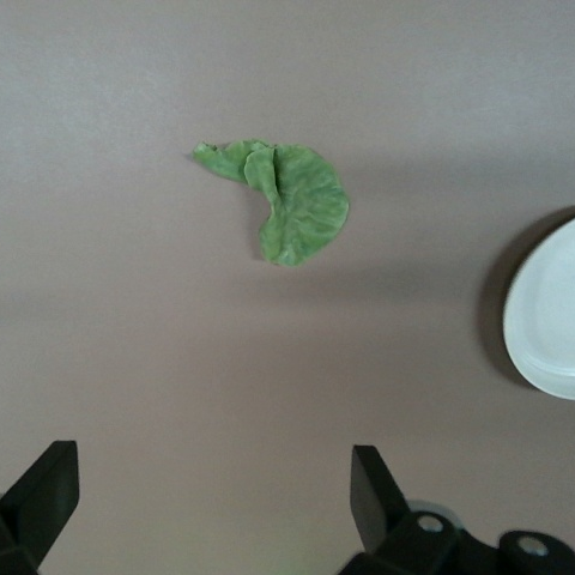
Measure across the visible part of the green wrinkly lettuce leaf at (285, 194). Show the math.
True size: about 11.9 cm
Endpoints: (248, 140), (323, 247)
Size in pixels = sqrt((323 - 248)^2 + (247 - 140)^2) = 131 px
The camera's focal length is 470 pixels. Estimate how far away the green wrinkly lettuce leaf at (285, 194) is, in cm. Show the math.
Distance from the camera = focal length * true size / size in pixels = 470 * 11.9 / 131 = 42.7 cm
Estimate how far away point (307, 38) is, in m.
0.384
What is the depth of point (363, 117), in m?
0.405
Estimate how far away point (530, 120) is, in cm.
40.5
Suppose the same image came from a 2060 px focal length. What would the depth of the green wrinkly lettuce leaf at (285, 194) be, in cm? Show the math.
Distance from the camera = focal length * true size / size in pixels = 2060 * 11.9 / 131 = 187.1 cm
